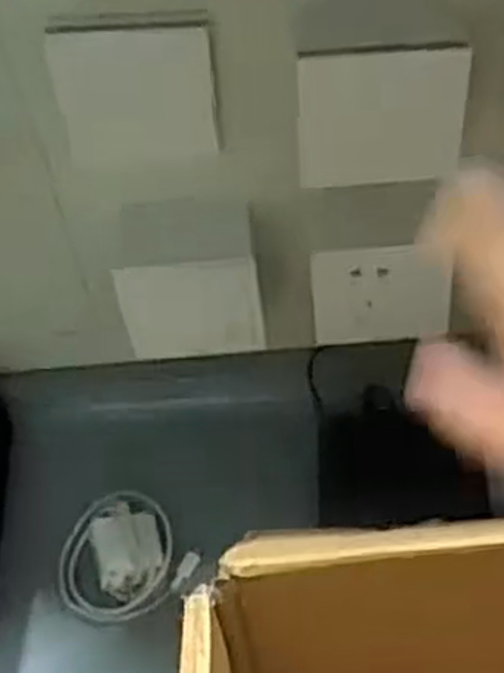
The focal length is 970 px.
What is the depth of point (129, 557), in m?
0.63
